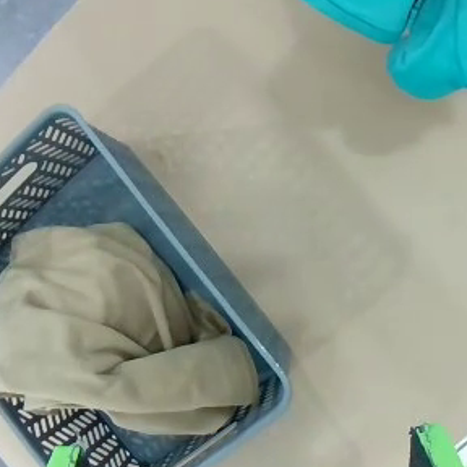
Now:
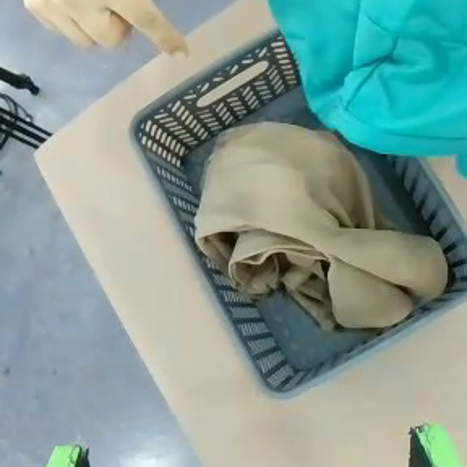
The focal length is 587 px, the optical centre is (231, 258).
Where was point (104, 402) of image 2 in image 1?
hidden
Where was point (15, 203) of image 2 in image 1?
out of view
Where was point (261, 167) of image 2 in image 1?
[26, 314]
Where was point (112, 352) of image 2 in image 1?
hidden
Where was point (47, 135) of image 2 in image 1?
out of view
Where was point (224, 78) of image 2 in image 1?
out of view
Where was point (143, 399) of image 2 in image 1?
hidden
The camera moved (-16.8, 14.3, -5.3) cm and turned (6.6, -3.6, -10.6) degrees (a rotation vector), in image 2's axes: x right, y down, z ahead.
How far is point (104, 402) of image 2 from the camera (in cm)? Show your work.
Match in image 1: hidden, so can't triangulate
Depth ≈ 160.0 cm
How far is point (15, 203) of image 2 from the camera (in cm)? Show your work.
Match in image 1: out of view, so can't triangulate
Depth ≈ 174.1 cm
